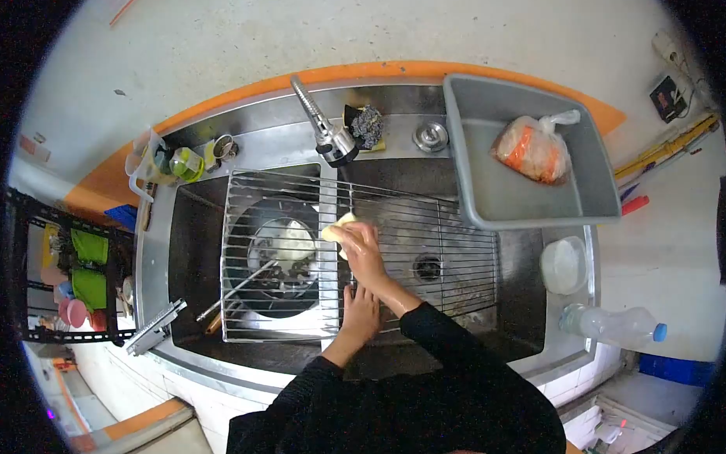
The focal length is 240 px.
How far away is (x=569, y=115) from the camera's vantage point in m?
0.413

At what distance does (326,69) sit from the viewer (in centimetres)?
44.5

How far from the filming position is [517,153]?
0.474 m

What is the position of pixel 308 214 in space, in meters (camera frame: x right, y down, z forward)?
(-0.189, -0.043, 0.818)

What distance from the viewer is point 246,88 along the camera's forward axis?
46.0 cm

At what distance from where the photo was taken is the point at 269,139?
582mm

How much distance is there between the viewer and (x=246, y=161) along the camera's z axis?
1.937 feet

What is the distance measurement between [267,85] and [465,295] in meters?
0.872

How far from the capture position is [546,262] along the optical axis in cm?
45.1

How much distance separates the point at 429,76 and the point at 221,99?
51.6cm

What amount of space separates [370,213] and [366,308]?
0.419 metres

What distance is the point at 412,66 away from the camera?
0.429 m

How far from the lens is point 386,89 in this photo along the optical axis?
0.520 metres

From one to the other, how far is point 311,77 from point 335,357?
0.586 metres

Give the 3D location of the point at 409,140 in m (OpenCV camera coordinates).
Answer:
(0.113, -0.212, 0.553)

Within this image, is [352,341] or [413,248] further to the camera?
[413,248]

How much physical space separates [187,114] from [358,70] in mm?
472

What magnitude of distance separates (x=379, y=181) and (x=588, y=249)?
704 millimetres

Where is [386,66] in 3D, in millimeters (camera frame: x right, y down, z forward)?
(49, -352, 437)
